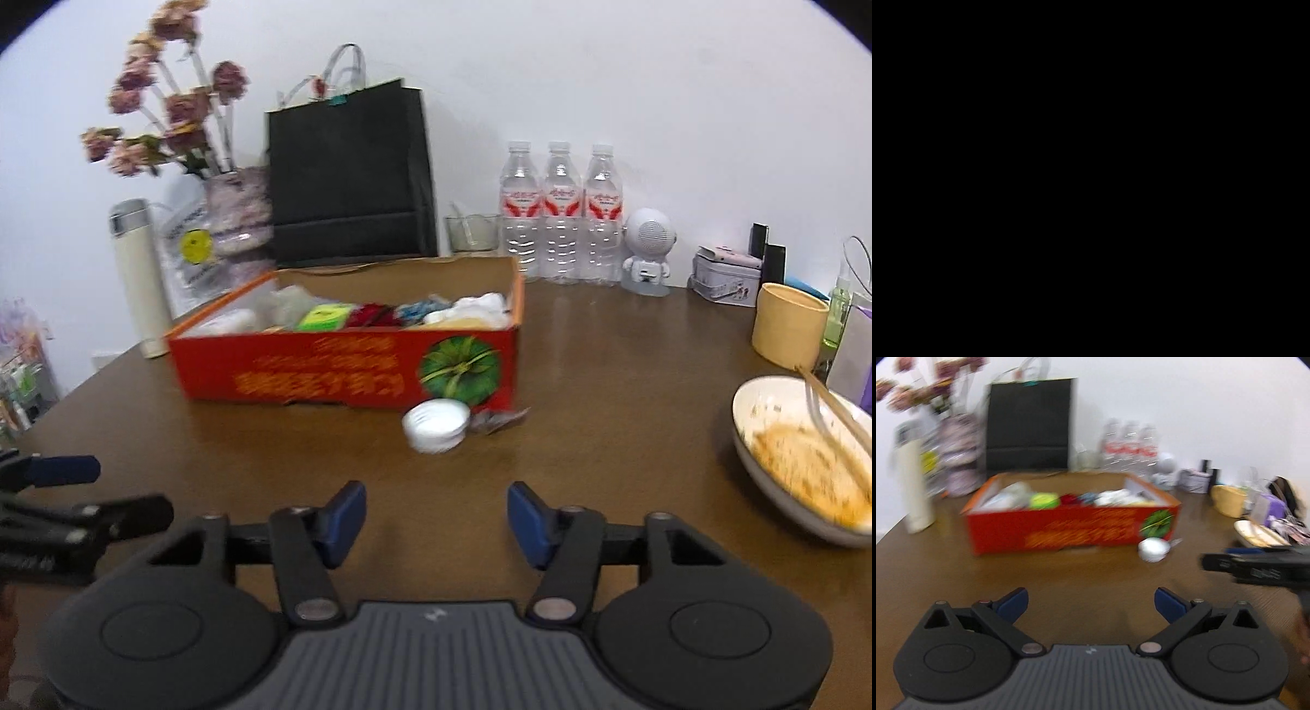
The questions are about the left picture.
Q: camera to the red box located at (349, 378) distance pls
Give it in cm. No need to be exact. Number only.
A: 31
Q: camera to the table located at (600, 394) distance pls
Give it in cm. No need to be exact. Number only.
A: 32
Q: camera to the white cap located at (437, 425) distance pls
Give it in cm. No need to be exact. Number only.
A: 27
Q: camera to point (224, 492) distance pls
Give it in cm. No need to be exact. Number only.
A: 25
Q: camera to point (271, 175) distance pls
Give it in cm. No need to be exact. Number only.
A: 54
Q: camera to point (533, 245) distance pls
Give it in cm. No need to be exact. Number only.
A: 59
